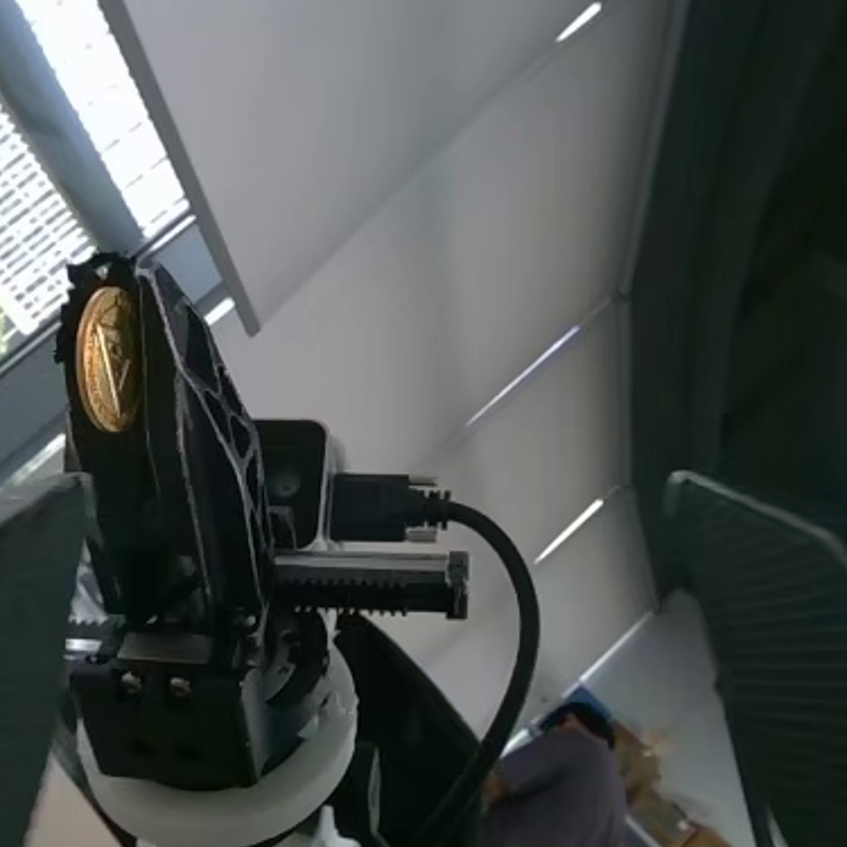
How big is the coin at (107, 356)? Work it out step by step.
True span ≈ 2.5 cm
Edges: (107, 287), (107, 430)
Span in the image = 430 − 287 = 143 px
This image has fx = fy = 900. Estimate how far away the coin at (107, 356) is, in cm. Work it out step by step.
Distance from the camera = focal length × true span ÷ span in the image = 900 × 2.5 ÷ 143 = 15.7 cm
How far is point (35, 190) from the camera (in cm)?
158.8
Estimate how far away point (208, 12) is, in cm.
117.4
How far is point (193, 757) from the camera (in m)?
0.198
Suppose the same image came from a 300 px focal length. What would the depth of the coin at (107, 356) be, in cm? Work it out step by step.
Distance from the camera = focal length × true span ÷ span in the image = 300 × 2.5 ÷ 143 = 5.2 cm
